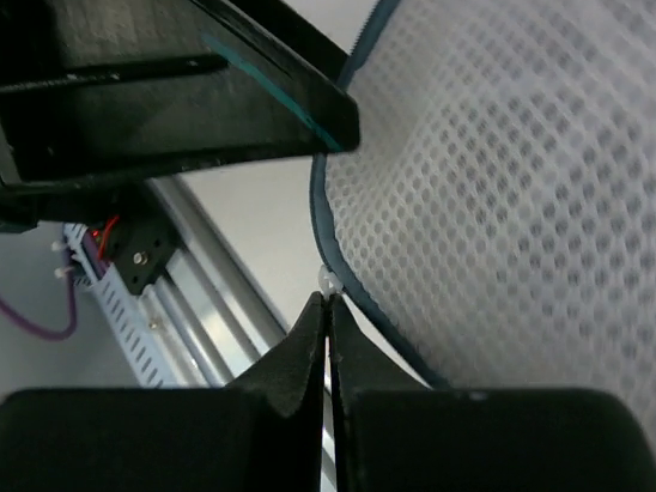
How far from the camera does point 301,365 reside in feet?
0.296

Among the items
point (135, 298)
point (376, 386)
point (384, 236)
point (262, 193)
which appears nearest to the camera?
point (376, 386)

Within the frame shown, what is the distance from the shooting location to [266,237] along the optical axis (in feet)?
1.042

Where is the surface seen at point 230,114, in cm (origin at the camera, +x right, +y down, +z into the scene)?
(-2.3, -3.1, 11.0)

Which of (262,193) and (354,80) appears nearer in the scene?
(354,80)

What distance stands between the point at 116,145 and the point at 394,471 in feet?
0.355

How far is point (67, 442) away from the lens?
0.032m

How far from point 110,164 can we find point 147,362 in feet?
1.010

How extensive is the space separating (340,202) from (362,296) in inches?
1.11

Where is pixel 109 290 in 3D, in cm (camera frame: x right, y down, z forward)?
(-19.5, 3.9, 41.8)

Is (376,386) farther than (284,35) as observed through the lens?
No

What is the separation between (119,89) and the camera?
10.9 cm

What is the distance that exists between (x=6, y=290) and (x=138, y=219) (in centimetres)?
27.3

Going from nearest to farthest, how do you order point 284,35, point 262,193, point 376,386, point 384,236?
point 376,386, point 384,236, point 284,35, point 262,193

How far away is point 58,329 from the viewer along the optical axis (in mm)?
468

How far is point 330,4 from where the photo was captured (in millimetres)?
294

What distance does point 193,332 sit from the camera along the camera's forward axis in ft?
1.160

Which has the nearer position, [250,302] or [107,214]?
[250,302]

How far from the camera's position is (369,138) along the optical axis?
13.6 centimetres

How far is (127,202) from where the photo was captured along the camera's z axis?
393 mm

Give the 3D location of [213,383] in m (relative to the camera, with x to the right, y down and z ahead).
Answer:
(-0.082, 0.099, 0.339)

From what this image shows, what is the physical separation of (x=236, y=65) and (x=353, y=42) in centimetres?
20.1

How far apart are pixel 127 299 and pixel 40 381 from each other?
18.0 cm
